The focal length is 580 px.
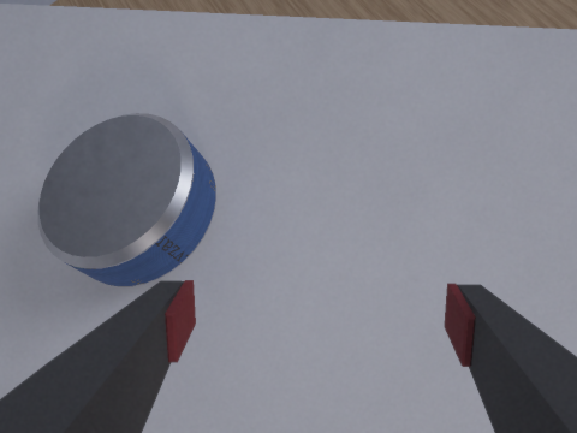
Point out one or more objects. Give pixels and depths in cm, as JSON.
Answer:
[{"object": "can", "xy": [128, 201], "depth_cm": 27.2}]

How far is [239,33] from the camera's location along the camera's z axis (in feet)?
1.140

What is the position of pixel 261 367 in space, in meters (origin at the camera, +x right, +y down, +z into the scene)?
(-0.012, 0.066, 0.254)

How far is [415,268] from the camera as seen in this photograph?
251mm

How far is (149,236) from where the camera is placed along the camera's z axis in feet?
0.858

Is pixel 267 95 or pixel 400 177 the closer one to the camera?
pixel 400 177

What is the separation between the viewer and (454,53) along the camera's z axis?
0.962ft

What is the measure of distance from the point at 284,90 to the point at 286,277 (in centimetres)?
10.9

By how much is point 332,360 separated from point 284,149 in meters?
0.113

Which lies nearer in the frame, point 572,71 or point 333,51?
point 572,71

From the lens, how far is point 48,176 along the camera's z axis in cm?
29.5

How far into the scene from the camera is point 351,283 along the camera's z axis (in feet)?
0.846

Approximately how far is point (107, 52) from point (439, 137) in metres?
0.225

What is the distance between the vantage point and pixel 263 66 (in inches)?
12.98

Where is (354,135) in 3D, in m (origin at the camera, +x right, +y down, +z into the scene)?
(0.033, -0.041, 0.291)

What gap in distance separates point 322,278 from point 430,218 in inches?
2.21

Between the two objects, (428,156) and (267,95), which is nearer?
(428,156)

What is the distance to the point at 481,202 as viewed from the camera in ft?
0.836
